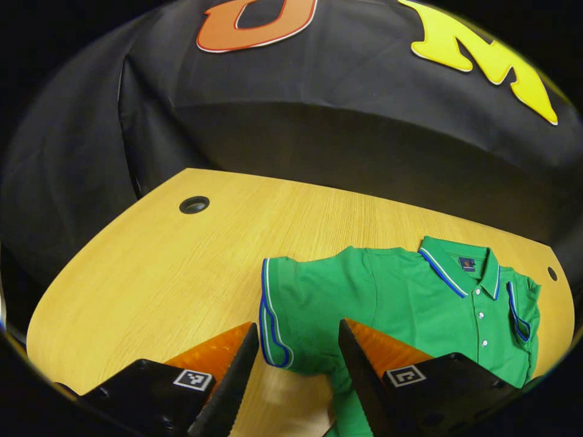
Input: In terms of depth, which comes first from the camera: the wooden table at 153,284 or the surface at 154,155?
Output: wooden table at 153,284
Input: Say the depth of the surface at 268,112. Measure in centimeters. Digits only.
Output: 25.5
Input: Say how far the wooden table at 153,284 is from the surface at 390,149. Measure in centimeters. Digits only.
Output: 37.3
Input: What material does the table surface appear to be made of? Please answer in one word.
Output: Wood
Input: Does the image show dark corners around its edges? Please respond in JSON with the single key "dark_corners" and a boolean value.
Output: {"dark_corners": true}
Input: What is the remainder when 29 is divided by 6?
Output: The remainder when 29 is divided by 6 is 5.
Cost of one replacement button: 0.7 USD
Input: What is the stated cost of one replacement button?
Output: 0.7 USD
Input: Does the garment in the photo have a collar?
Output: Yes, the garment has a collar.
